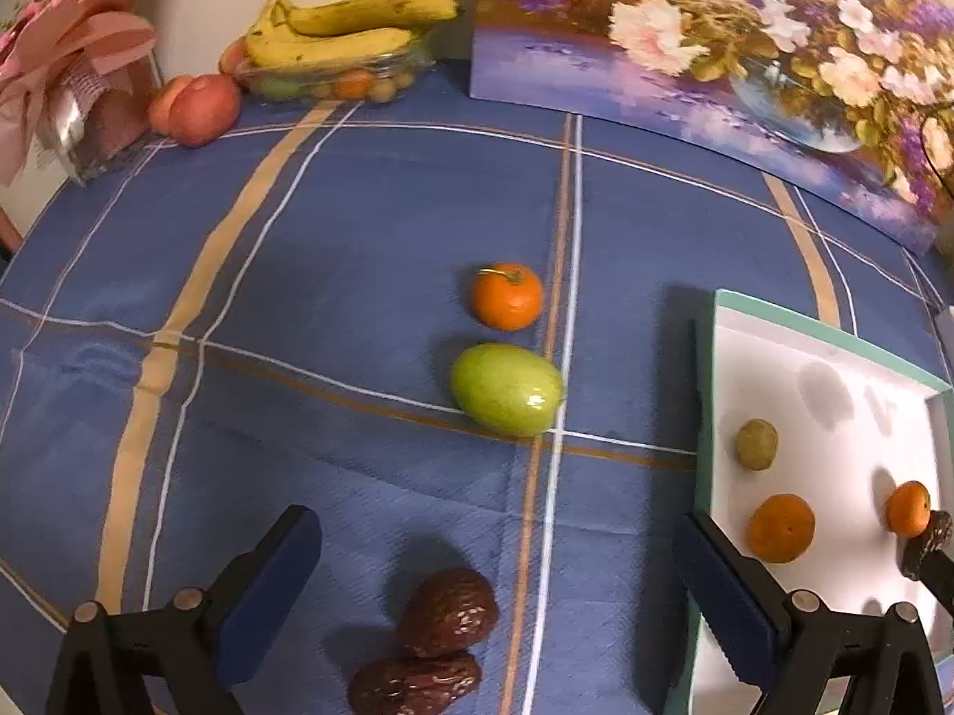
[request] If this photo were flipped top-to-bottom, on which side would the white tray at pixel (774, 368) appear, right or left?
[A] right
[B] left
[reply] A
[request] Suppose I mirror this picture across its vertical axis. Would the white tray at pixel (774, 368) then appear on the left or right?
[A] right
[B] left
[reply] B
